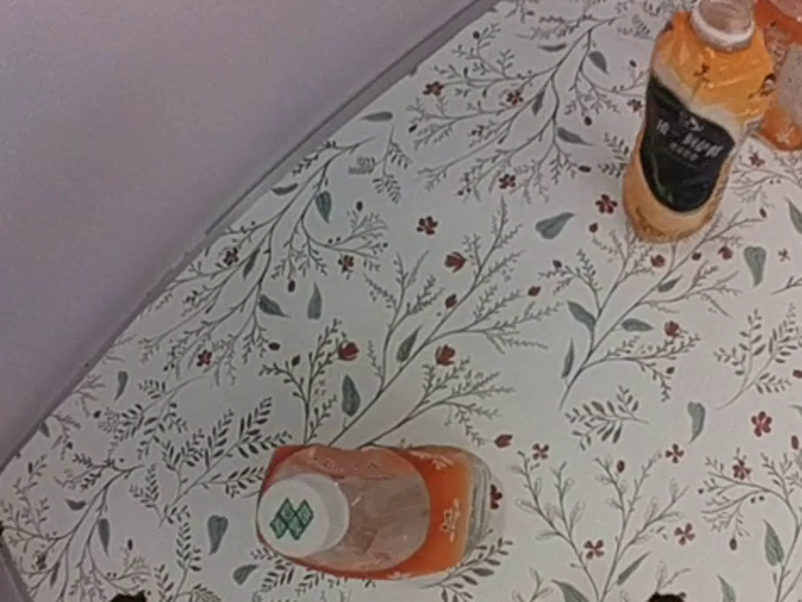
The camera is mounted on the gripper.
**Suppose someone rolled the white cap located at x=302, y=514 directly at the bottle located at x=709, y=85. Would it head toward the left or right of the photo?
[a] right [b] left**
a

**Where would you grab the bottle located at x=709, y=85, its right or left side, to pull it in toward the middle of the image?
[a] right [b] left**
b

